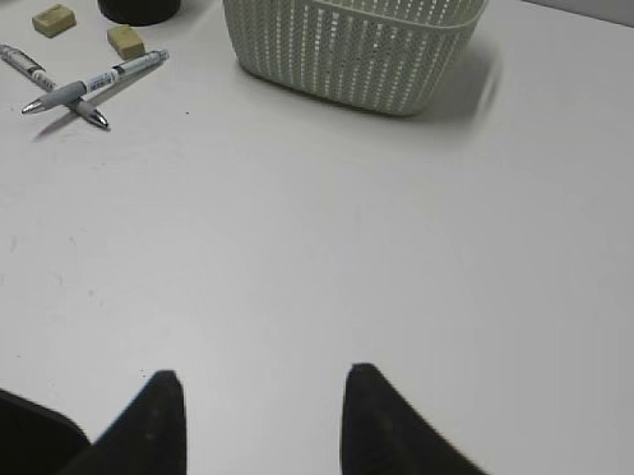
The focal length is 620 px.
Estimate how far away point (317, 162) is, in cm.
48.8
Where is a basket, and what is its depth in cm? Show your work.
Pixel: (353, 46)
Endpoints: (237, 58), (458, 58)
Size in pixels = 458 - 237 = 221 px
Physical size ≈ 18.1 cm
Distance = focal length × physical size / size in pixels = 620 × 18.1 / 221 = 50.8 cm
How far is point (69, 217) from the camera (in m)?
0.45
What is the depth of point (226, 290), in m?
0.41
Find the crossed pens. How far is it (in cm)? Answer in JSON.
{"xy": [79, 91], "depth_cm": 49.7}
